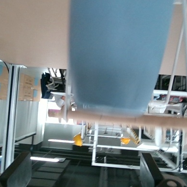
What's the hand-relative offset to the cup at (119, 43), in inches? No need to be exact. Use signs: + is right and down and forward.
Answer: [+1, -4, +1]
